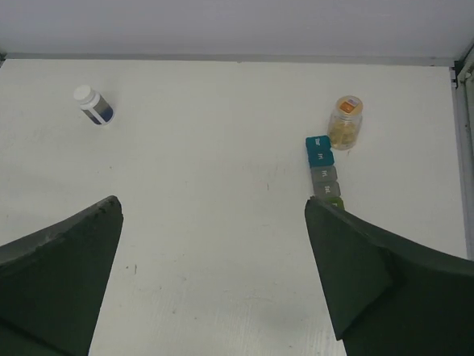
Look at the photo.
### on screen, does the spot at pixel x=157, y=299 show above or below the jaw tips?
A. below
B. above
A.

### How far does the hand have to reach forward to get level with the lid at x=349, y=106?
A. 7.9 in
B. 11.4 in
B.

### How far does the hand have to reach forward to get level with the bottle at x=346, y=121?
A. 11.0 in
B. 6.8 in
A.

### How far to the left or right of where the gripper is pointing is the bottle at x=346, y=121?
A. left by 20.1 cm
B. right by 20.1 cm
B.

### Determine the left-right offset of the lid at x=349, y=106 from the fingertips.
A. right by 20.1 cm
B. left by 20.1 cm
A.

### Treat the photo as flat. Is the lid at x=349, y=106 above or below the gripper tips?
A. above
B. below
A.

